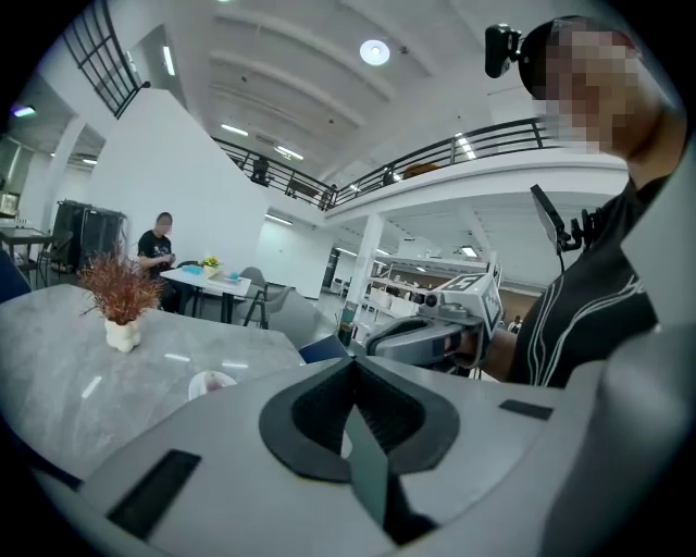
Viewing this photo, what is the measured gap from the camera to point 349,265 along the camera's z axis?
6951 mm

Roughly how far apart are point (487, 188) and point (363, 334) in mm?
3116

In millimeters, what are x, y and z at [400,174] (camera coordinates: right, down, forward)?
(1206, -2496, 3519)

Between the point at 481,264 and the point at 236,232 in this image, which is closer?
the point at 481,264

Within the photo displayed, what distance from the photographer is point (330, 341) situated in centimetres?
71.0

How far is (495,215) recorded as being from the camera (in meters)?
2.095

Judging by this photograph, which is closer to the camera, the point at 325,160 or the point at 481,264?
the point at 481,264

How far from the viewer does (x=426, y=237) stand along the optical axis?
4109 millimetres

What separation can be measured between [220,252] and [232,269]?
365 millimetres

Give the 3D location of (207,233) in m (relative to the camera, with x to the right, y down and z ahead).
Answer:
(-2.502, -0.766, 2.272)

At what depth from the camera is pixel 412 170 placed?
113.04 inches

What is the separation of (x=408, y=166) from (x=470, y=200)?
1940 millimetres

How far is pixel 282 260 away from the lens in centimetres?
562.4

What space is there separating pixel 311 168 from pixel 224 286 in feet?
25.351

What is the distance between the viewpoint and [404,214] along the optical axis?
2.784m

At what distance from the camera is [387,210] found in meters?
2.802

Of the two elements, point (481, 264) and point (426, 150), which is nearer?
point (481, 264)
